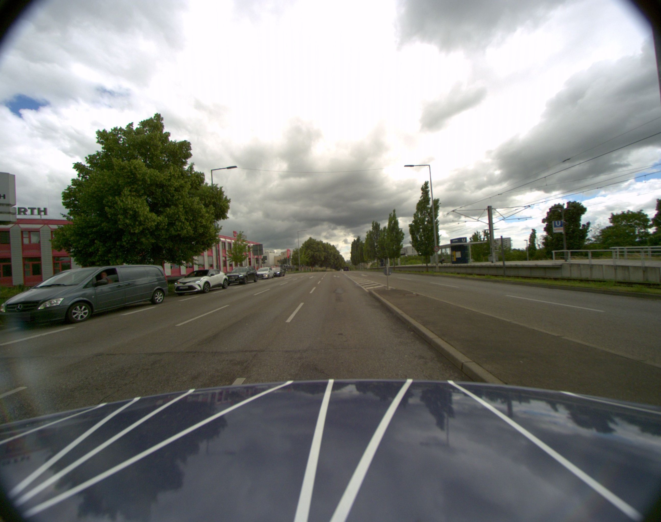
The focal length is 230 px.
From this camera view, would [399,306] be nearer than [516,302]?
Yes

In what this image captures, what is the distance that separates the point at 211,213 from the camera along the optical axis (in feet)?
53.3

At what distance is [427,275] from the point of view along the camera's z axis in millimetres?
23056

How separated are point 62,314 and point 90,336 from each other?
74.5 inches

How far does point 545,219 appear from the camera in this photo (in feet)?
138

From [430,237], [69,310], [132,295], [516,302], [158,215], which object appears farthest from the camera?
[430,237]

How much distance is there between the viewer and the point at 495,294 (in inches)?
409

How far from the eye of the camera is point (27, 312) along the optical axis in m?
6.64

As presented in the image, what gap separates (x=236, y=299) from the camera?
11.9m

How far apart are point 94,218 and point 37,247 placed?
21921mm

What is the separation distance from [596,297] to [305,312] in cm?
1096

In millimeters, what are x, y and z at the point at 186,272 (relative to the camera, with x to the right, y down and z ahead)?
(-21894, 1330, 34941)

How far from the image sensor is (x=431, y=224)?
2528cm

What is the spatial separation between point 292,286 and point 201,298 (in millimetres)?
6174

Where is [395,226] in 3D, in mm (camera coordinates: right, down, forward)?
(10097, -5882, 36601)

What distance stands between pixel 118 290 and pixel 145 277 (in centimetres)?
140

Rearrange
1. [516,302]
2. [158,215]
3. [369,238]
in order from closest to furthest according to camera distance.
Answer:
1. [516,302]
2. [158,215]
3. [369,238]

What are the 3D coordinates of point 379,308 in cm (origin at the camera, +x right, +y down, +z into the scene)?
(169, 158, 819)

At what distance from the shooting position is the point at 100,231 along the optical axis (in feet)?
42.5

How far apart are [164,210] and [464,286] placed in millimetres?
18789

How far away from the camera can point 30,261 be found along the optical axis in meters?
25.0

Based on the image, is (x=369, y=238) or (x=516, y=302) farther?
(x=369, y=238)

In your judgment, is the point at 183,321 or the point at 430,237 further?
the point at 430,237
